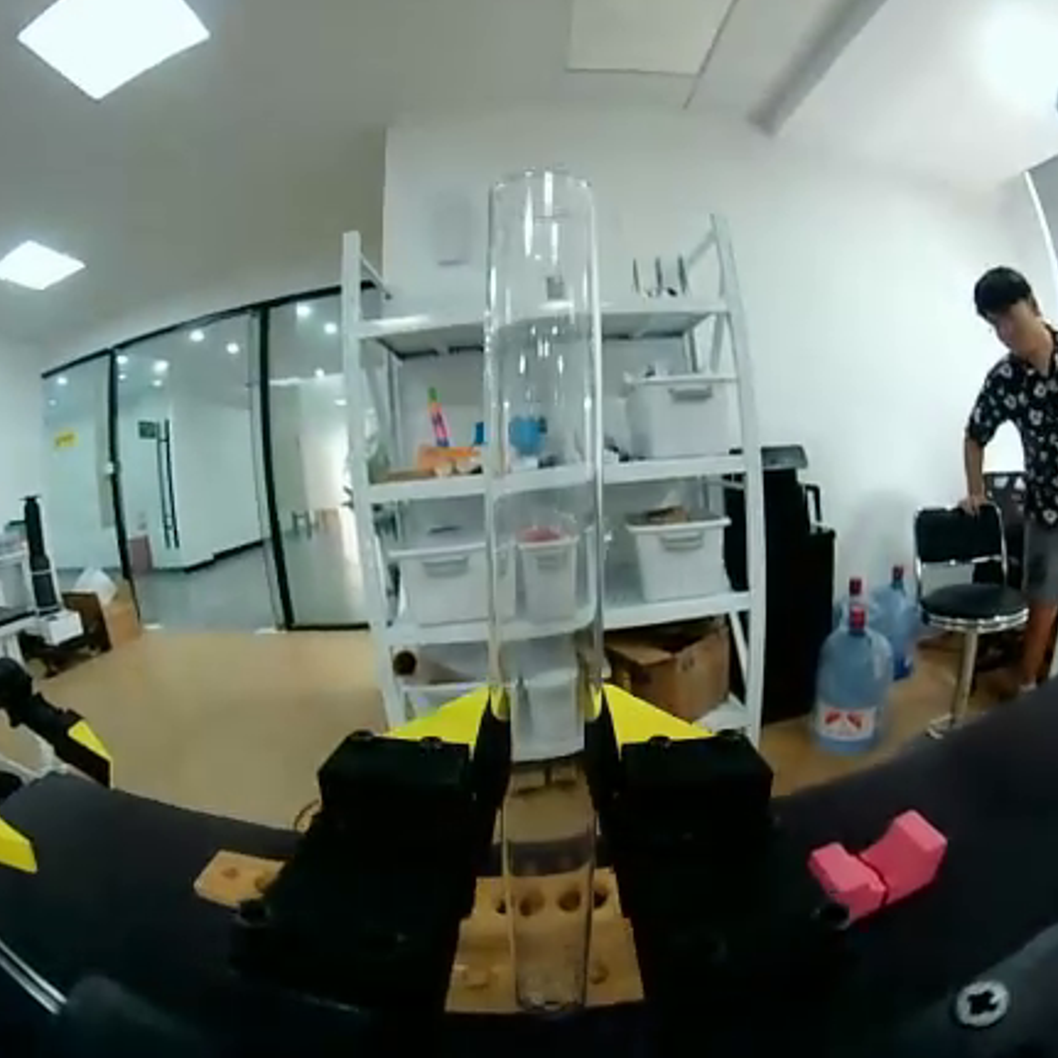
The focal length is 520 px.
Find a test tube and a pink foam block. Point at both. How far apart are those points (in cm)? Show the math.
Test tube: at (541, 285), depth ≈ 9.6 cm
Pink foam block: at (907, 857), depth ≈ 20.3 cm
Gap in the image plane ≈ 33.0 cm
Depth gap = 20.3 - 9.6 = 10.7 cm
Distance = √(gap in the image plane² + depth gap²) = √(33.0² + 10.7²) = 34.7 cm
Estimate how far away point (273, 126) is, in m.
1.566
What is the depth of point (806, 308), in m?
1.840
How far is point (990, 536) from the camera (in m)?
1.187
